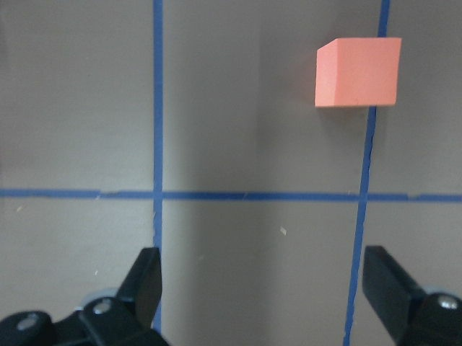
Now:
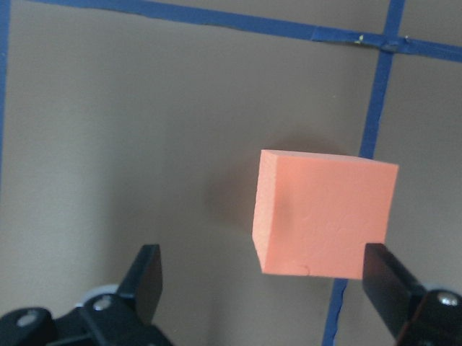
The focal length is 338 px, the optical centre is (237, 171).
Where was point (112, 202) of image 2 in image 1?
[230, 93]
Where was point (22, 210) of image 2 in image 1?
[176, 104]
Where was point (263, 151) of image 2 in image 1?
[318, 50]
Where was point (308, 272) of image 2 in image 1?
[357, 102]
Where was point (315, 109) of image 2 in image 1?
[346, 23]
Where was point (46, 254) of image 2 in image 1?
[192, 130]
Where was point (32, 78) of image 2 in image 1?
[177, 20]
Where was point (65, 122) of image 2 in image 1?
[199, 46]
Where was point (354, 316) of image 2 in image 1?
[380, 152]
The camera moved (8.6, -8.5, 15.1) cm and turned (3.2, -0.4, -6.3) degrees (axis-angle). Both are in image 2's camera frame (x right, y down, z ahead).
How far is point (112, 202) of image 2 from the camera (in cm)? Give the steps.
In image 1: (230, 93)
Lens distortion: small
Without the rotation = (230, 93) rotated by (-3.2, 0.4, 6.3) degrees = (240, 112)
Parallax in x = 240 - 112 = 128 px
Pixels from centre = 240 - 237 = 3 px
Depth = (focal length · move right - pixels from centre · move ahead) / parallax = (338 · 8.6 - 3 · 15.1) / 128 = (2906.8 - 45.3) / 128 = 2861.5 / 128 = 22.4 cm
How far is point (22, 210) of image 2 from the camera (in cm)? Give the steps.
In image 1: (176, 104)
Lens distortion: small
Without the rotation = (176, 104) rotated by (-3.2, 0.4, 6.3) degrees = (186, 117)
Parallax in x = 186 - 22 = 164 px
Pixels from centre = 186 - 237 = -51 px
Depth = (focal length · move right - pixels from centre · move ahead) / parallax = (338 · 8.6 - (-51) · 15.1) / 164 = (2906.8 - (-770.1)) / 164 = 3676.9 / 164 = 22.4 cm
